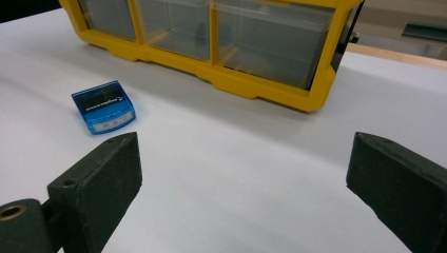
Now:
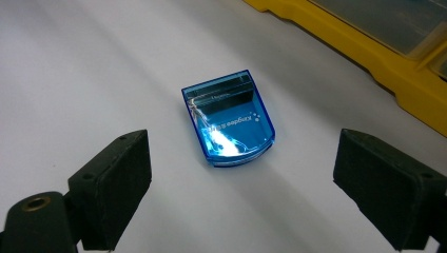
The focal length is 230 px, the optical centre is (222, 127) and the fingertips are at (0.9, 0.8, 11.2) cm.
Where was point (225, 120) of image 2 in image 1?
[100, 104]
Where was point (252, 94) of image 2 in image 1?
[118, 90]
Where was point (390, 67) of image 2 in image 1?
[201, 67]
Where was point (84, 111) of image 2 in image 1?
out of view
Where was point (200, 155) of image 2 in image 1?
[87, 131]
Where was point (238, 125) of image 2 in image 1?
[108, 104]
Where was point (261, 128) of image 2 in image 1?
[123, 102]
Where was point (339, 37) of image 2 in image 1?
[175, 61]
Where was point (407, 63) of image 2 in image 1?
[208, 64]
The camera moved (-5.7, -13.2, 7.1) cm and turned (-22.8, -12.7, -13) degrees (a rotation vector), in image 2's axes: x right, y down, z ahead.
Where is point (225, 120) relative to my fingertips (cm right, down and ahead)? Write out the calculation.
Same point in image 1: (100, 104)
Lens distortion: small
With the camera's turn undone = (100, 104) rotated by (22.8, 12.7, 13) degrees = (166, -15)
Disparity in y = -15 - 120 = -135 px
Pixels from centre = -15 - 127 = -142 px
Depth = (focal length * move down - pixels from centre * move ahead) / disparity = (230 * (-13.2) - (-142) * 7.1) / (-135) = (-3036 - (-1008.2)) / (-135) = -2027.8 / (-135) = 15.0 cm
Right of the camera = (x - centre x) * depth / focal length = (225 - 222) * 15.0 / 230 = 0.2 cm
Down from the camera = (y - centre y) * depth / focal length = (120 - 127) * 15.0 / 230 = -0.5 cm
Offset = (right, down, depth) - fingertips = (0.2, -0.5, 15.0) - (0.9, 0.8, 11.2) = (-0.7, -1.3, 3.8) cm
Between the fingers? no
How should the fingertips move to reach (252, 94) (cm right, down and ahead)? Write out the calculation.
Same point in image 1: (118, 90)
Lens distortion: small
With the camera's turn undone = (118, 90) rotated by (22.8, 12.7, 13) degrees = (185, -29)
Disparity in y = -29 - 94 = -123 px
Pixels from centre = -29 - 127 = -156 px
Depth = (focal length * move down - pixels from centre * move ahead) / disparity = (230 * (-13.2) - (-156) * 7.1) / (-123) = (-3036 - (-1107.6)) / (-123) = -1928.4 / (-123) = 15.7 cm
Right of the camera = (x - centre x) * depth / focal length = (252 - 222) * 15.7 / 230 = 2.0 cm
Down from the camera = (y - centre y) * depth / focal length = (94 - 127) * 15.7 / 230 = -2.3 cm
Offset = (right, down, depth) - fingertips = (2.0, -2.3, 15.7) - (0.9, 0.8, 11.2) = (1.1, -3.1, 4.5) cm
Between the fingers? no
